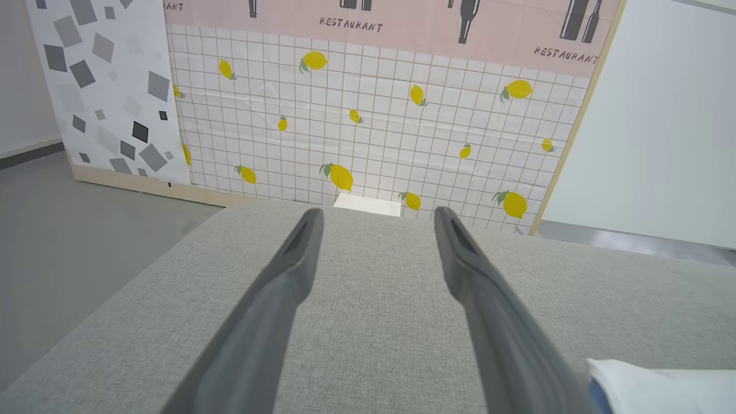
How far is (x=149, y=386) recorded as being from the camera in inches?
7.48

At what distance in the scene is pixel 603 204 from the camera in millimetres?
1042

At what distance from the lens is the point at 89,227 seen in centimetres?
88.6

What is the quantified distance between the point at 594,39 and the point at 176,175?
4.450ft

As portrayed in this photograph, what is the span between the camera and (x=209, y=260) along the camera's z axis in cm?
31.6

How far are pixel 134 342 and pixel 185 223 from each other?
33.72 inches

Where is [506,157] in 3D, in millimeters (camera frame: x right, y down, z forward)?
(418, -120, 846)

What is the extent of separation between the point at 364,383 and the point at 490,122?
2.574 feet

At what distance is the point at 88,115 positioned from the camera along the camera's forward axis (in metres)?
0.962

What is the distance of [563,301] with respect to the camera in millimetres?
302

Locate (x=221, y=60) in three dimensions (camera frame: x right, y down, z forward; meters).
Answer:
(-0.433, -0.406, 0.831)

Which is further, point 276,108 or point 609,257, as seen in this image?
point 276,108

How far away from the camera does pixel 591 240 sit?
1.096 m

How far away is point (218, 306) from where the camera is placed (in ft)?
0.849

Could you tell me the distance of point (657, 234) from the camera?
106.3 cm

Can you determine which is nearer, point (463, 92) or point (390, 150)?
point (463, 92)

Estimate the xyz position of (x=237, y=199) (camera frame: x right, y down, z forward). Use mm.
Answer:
(-474, 9, 1029)

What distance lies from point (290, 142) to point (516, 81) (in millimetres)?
685

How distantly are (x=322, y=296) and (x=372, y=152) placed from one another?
0.666 metres

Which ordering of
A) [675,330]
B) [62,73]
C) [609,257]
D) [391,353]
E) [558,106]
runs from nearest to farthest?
1. [391,353]
2. [675,330]
3. [609,257]
4. [558,106]
5. [62,73]

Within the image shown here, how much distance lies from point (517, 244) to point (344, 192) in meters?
0.641

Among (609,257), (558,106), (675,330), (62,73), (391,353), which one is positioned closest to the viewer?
(391,353)

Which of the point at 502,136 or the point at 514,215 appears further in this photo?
the point at 514,215
